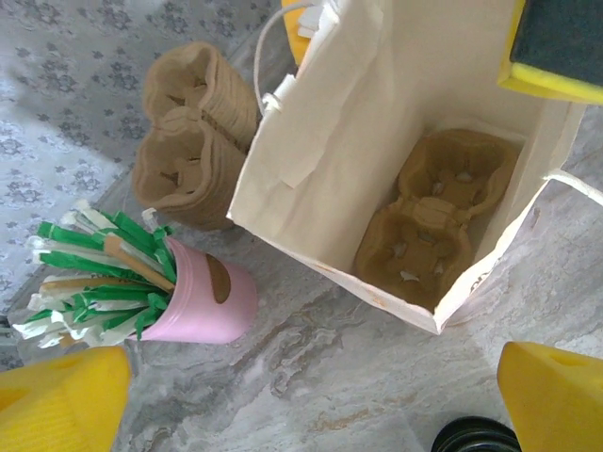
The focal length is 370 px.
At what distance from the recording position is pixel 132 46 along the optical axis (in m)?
0.535

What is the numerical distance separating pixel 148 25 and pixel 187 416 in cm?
54.1

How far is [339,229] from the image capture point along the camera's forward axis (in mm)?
334

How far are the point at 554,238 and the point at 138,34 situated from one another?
59.7 cm

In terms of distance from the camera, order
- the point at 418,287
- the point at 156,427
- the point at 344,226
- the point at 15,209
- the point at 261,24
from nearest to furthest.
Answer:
the point at 344,226 < the point at 418,287 < the point at 156,427 < the point at 15,209 < the point at 261,24

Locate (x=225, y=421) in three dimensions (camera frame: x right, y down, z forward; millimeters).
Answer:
(-96, 233, 440)

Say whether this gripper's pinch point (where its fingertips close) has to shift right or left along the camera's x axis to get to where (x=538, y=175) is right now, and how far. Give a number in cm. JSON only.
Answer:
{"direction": "right", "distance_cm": 9.9}

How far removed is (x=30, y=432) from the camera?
6.3cm

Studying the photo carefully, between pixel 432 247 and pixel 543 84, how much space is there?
1.044 feet

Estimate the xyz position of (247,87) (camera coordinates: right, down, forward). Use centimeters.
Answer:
(-8.0, -19.0, 50.3)

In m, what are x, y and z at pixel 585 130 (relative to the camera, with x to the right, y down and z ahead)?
(0.301, -0.104, 0.394)

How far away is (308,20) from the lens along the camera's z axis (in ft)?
1.555

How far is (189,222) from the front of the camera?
1.436 ft

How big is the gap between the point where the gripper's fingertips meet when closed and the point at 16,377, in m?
0.063

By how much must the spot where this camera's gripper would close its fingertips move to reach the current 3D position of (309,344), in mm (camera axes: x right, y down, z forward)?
(3, 102, 339)

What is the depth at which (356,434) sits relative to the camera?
0.386 meters

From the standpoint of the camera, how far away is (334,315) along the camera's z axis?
432mm

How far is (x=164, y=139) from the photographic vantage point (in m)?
0.431

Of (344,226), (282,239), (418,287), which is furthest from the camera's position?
(418,287)

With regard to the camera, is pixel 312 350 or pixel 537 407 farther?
pixel 312 350

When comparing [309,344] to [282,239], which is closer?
[282,239]

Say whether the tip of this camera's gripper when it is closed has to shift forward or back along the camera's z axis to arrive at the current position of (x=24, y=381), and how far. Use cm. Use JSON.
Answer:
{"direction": "back", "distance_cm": 2.1}

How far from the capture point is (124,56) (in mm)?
535

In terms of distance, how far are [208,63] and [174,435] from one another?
458 millimetres

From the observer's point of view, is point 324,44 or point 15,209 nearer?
point 324,44

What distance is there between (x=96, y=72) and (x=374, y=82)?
1.458ft

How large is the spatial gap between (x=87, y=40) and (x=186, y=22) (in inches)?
5.79
